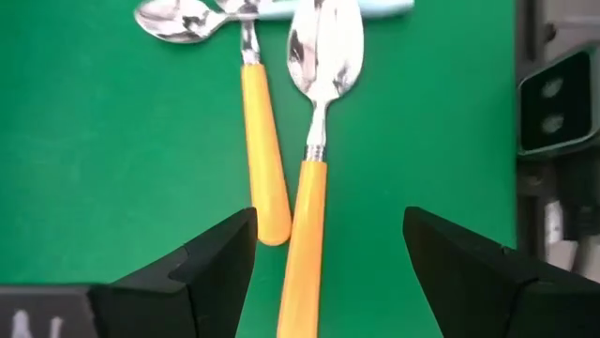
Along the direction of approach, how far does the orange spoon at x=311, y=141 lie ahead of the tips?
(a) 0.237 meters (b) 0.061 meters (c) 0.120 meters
b
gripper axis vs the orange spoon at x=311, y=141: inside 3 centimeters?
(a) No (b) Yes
b
